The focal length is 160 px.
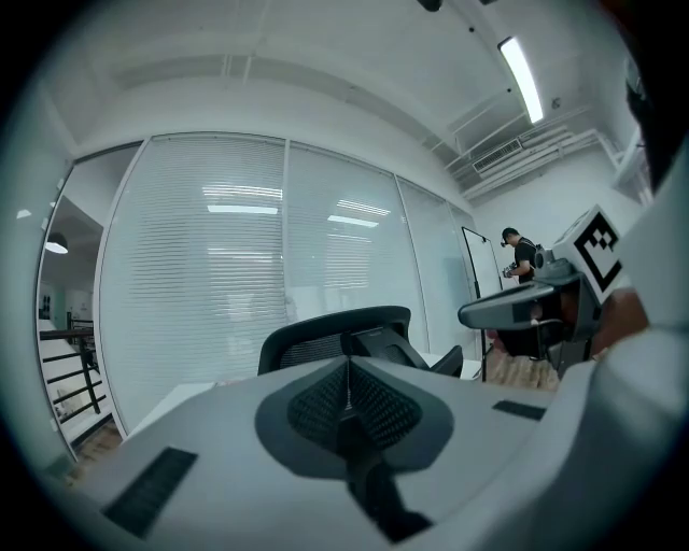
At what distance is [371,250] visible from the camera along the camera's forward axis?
3.820ft

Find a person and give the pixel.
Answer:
(522,255)

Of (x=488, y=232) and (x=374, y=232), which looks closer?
(x=374, y=232)

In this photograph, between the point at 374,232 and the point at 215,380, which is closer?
the point at 215,380

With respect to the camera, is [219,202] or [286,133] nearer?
[219,202]

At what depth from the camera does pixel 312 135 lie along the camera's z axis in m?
1.120

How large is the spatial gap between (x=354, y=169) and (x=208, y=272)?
52.45 inches

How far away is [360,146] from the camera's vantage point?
1.353m

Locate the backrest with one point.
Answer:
(336,336)

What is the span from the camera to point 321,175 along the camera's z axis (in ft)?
3.577

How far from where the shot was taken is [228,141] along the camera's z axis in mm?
791

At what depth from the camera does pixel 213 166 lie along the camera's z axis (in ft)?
2.403

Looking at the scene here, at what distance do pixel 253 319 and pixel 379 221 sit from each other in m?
1.123

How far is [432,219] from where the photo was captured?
168.4cm

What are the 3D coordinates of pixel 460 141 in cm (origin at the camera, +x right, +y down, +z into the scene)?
(190.4, -222.1, 186.4)

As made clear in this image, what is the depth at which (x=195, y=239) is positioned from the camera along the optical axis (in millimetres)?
647

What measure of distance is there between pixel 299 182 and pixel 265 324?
92.3cm

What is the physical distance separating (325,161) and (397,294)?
1.191m

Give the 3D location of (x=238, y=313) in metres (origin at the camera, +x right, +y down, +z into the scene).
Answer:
(-0.514, 0.183, 0.696)
